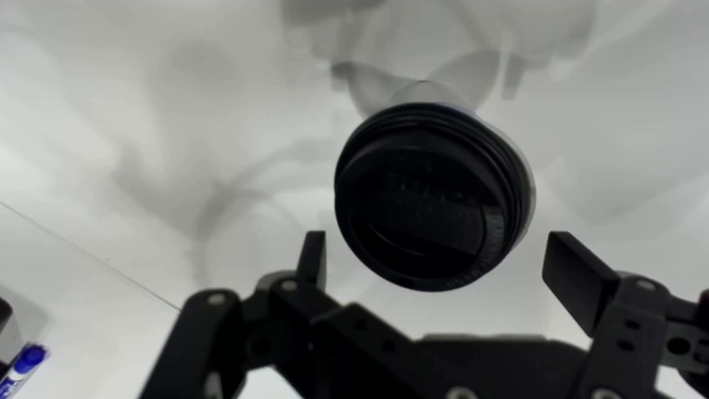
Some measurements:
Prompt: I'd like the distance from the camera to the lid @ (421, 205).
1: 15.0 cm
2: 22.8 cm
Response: 1

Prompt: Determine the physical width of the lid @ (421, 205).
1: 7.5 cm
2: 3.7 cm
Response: 1

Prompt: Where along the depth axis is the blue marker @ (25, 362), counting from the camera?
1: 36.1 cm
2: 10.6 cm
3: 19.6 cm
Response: 1

